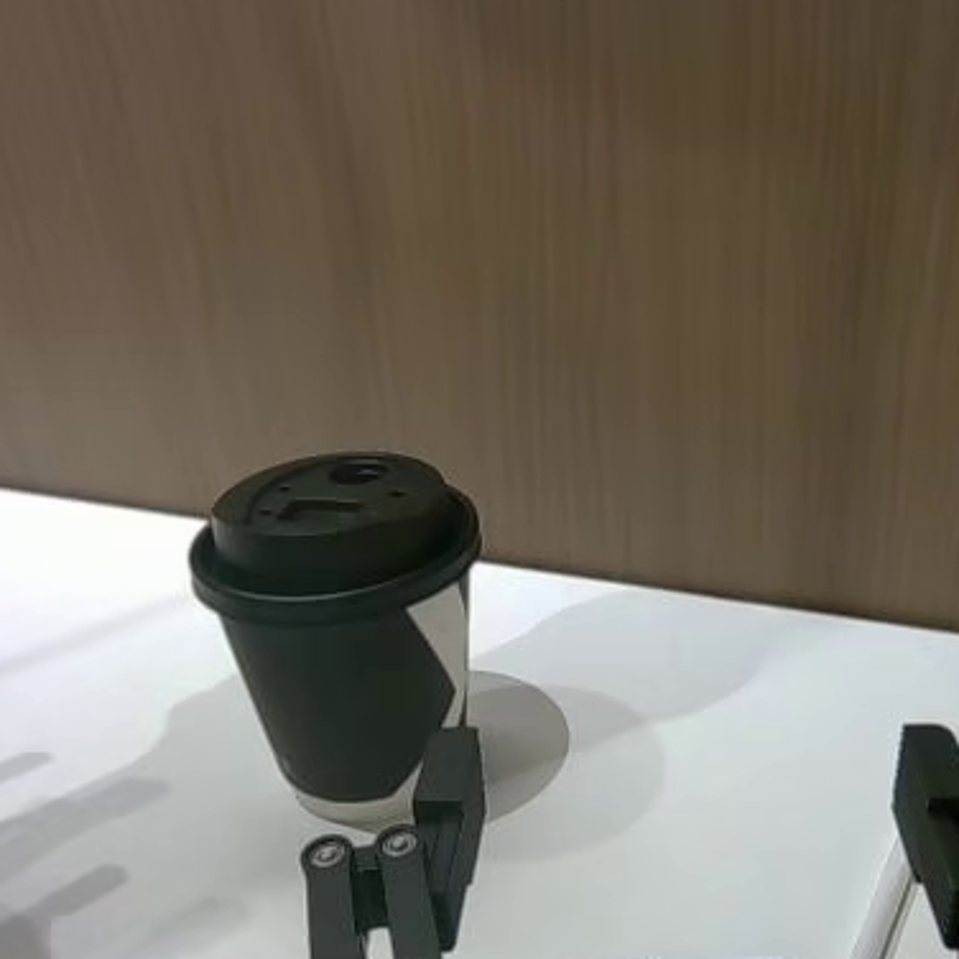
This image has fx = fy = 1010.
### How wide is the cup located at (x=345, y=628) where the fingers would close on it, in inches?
Looks like 2.9 in.

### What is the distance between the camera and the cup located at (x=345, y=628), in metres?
Approximately 0.286 m.

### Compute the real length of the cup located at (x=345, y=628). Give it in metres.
Looks like 0.119 m.

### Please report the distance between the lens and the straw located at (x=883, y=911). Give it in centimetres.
It's 29.8 cm away.

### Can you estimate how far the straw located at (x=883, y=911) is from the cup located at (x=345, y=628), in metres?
approx 0.178 m

